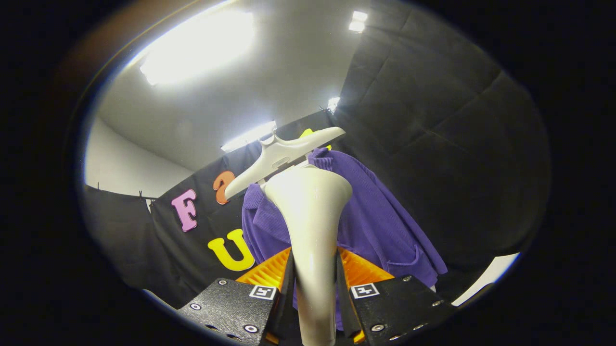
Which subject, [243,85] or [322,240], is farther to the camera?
[243,85]

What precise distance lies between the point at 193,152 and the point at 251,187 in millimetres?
2634

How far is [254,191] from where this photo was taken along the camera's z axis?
1.156ft

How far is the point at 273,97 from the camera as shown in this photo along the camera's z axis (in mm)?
2082

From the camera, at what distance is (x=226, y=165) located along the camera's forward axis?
1.024 metres

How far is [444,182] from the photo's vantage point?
1.786ft

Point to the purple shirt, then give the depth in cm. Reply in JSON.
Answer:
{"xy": [380, 226], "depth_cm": 29.5}

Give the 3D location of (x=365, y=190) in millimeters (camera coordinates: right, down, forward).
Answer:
(113, 27, 326)

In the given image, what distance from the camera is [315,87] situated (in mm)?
2262

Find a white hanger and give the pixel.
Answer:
[279, 156]

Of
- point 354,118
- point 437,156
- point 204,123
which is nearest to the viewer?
point 437,156

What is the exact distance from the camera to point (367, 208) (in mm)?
312

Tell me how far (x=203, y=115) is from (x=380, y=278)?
2446mm

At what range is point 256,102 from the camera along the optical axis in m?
2.004

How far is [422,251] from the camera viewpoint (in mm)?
263

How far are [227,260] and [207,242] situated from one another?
19.6cm

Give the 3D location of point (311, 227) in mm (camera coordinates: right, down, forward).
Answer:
(-1, 42, 115)

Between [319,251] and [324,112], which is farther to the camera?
[324,112]

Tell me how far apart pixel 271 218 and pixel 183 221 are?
100.1 cm
